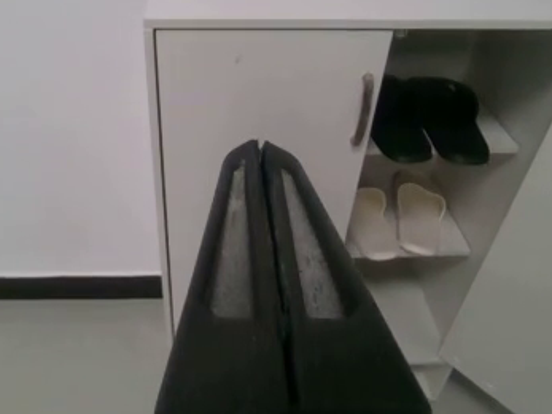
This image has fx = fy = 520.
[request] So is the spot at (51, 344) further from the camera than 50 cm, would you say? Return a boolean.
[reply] True
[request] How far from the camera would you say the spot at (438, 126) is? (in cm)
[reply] Somewhere near 72.4 cm.
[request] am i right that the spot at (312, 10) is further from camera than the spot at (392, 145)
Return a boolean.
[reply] False
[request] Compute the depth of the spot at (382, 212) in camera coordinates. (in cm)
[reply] Looks like 86.3 cm.
